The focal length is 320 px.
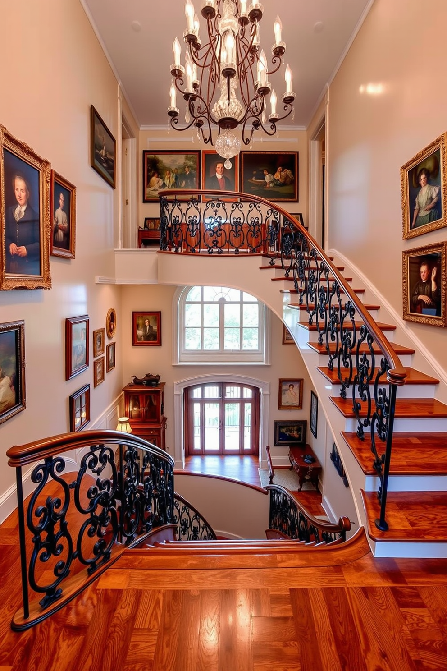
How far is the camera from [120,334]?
6.78 meters

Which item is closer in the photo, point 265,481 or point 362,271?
point 362,271

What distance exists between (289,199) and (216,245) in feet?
10.1

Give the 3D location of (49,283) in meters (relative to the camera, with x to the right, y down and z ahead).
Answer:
(-1.65, -0.49, 3.02)

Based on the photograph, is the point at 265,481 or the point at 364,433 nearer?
the point at 364,433

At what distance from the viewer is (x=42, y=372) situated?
3139 millimetres

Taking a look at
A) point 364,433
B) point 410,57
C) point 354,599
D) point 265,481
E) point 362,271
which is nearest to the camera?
point 354,599

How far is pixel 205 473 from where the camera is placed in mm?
6625

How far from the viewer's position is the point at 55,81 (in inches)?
128

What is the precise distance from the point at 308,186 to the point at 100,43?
4.46 m

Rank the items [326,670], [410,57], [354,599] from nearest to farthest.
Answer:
[326,670] → [354,599] → [410,57]

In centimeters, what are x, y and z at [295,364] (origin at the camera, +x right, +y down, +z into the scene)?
(167, 67, 734)

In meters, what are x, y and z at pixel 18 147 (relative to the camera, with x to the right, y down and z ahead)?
(-1.60, -1.47, 2.49)

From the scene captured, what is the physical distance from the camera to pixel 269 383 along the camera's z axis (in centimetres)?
734

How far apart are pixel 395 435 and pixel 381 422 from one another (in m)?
0.63

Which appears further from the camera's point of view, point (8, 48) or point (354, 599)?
point (8, 48)

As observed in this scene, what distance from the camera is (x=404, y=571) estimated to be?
177cm

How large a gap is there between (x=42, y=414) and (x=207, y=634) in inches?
98.0

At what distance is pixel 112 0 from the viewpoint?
13.2 ft

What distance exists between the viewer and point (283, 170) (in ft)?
22.9

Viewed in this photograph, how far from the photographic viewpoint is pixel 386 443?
1.79 m

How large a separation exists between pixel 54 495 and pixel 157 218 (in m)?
5.75

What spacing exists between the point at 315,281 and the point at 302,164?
4.74 m
